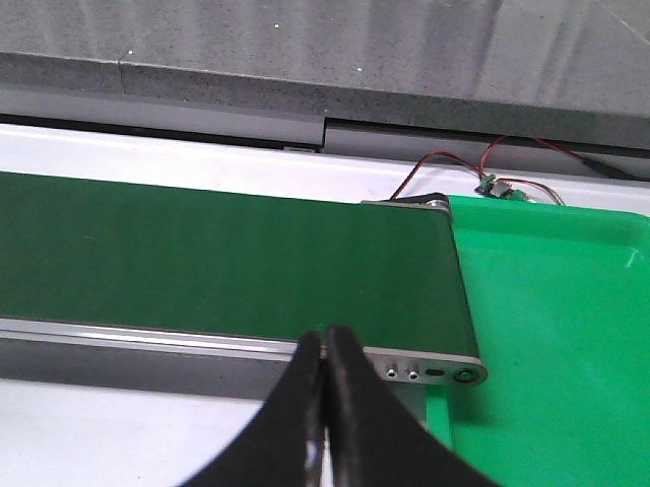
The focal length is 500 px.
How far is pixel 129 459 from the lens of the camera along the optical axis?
1.042ft

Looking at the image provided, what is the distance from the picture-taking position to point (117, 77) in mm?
539

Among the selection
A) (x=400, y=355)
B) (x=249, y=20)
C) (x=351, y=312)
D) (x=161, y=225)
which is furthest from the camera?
(x=249, y=20)

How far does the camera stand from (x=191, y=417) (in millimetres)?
342

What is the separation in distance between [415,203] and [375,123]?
0.180 metres

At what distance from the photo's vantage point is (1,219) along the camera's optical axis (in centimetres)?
37.2

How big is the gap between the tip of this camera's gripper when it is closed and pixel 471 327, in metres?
0.233

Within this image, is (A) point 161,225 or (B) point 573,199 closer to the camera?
(A) point 161,225

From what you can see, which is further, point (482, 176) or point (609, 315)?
point (482, 176)

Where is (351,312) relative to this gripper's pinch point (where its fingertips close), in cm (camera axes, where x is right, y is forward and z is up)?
(1.5, 21.5, -2.2)

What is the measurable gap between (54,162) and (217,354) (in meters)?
0.355

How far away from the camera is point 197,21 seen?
64.0cm

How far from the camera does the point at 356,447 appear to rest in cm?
6.9

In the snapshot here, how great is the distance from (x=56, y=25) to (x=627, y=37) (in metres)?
0.758

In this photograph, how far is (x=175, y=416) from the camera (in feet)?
1.121

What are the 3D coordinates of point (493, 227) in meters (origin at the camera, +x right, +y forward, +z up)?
(0.163, 0.495, 0.005)

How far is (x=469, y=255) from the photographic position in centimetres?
47.8

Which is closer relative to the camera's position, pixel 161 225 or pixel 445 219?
pixel 161 225

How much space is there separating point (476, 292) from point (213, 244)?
0.232 metres

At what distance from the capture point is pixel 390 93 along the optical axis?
1.736ft

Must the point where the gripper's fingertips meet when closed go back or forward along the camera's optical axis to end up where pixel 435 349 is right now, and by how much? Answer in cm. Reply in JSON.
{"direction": "forward", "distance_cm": 19.4}

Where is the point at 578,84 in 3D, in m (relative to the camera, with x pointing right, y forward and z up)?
(0.284, 0.572, 0.169)

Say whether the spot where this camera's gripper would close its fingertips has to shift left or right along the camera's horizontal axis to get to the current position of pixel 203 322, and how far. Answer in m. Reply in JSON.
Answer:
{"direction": "left", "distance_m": 0.081}

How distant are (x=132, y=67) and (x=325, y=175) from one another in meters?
0.234

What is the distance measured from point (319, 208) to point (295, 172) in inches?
6.23

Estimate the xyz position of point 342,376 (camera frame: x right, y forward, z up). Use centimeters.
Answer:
(0.2, 9.0, -2.6)

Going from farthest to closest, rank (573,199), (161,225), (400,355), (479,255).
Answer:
(573,199)
(479,255)
(161,225)
(400,355)
